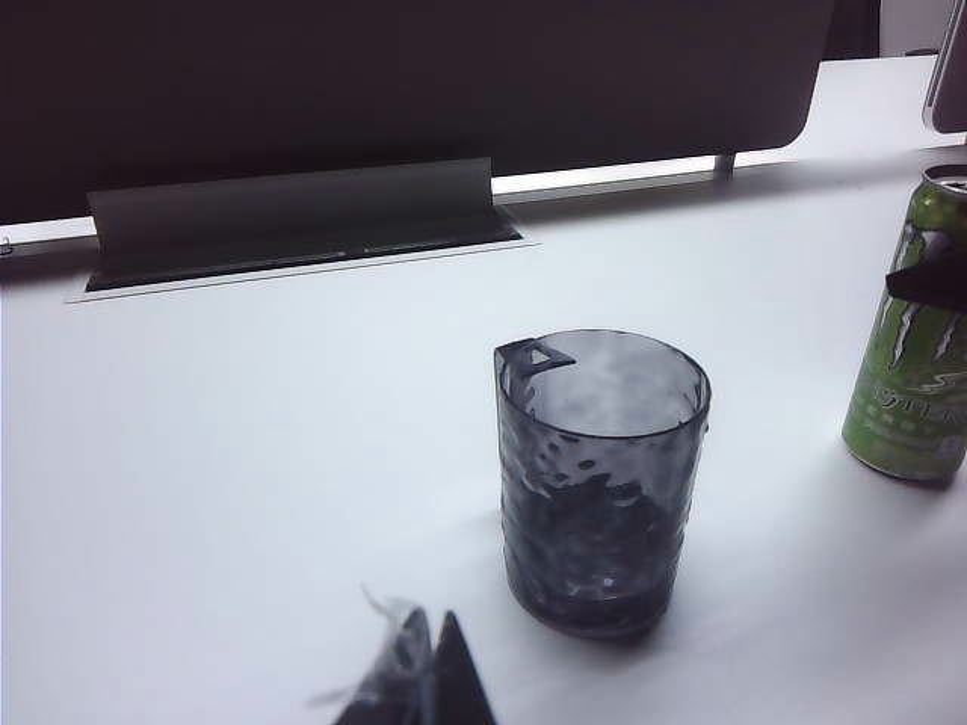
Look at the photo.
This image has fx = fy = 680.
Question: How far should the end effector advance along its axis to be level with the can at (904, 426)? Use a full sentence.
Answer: The fingertips would draw level with the can at (904, 426) after a forward move of 21.4 centimetres.

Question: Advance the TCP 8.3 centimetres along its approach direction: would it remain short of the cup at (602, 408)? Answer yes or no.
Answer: yes

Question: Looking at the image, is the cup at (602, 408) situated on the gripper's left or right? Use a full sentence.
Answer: With the gripper as reference, the cup at (602, 408) sits to the right.

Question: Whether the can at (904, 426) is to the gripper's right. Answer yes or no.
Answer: yes

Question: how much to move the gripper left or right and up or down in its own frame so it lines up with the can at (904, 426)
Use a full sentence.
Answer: In the gripper frame, pointing the fingers straight at the can at (904, 426) calls for a shift of 20.4 centimetres to the right and 10.8 centimetres down.

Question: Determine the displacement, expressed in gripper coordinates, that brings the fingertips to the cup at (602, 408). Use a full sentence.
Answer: Using the gripper's own axes, the move from the fingertips to the cup at (602, 408) is 5.3 centimetres to the right, 8.1 centimetres down and 18.5 centimetres forward.

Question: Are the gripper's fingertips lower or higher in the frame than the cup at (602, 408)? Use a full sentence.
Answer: In the frame, the gripper's fingertips appear lower than the cup at (602, 408).

